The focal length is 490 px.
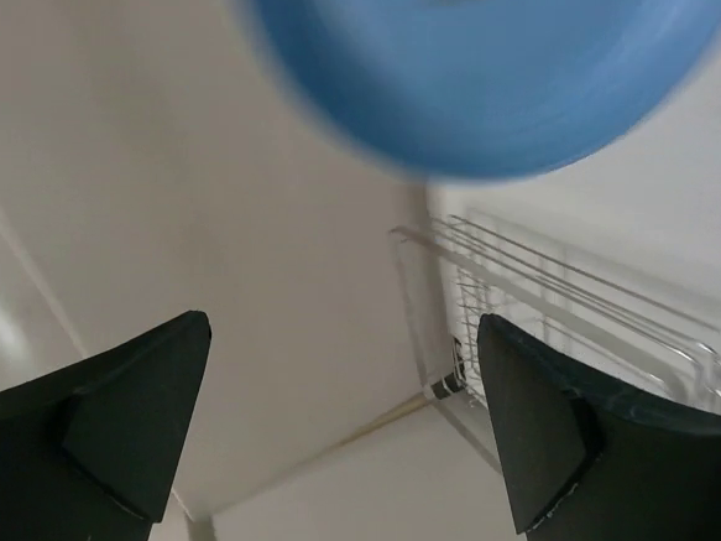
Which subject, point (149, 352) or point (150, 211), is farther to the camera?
point (150, 211)

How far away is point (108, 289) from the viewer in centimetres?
61.5

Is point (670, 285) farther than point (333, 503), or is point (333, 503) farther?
point (333, 503)

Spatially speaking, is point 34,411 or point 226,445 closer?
point 34,411

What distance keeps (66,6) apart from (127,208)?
220mm

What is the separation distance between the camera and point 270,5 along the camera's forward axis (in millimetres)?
231

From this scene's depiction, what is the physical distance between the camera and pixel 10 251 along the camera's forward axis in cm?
55.3

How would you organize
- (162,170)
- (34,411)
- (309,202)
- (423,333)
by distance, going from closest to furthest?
(34,411)
(162,170)
(309,202)
(423,333)

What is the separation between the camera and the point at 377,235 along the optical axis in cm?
76.5

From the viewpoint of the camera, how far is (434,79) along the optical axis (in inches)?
9.16

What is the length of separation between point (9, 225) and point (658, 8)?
0.628m

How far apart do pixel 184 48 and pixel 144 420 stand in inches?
21.78

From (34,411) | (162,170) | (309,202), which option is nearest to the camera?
(34,411)

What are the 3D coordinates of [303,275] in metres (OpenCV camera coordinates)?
(-0.086, 0.008, 0.733)

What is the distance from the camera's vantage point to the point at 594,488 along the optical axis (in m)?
0.074

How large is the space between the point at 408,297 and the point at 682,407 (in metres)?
0.766

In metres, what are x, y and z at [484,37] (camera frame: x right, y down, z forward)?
(0.054, -0.102, 0.212)

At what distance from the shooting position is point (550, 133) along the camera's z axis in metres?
0.213

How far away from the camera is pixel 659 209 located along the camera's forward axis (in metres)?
0.397

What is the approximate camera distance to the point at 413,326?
87.1cm

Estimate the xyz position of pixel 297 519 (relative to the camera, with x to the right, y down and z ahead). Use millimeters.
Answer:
(-103, 405, 787)

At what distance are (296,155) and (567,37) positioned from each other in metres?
0.499

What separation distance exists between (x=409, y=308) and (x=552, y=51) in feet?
2.200
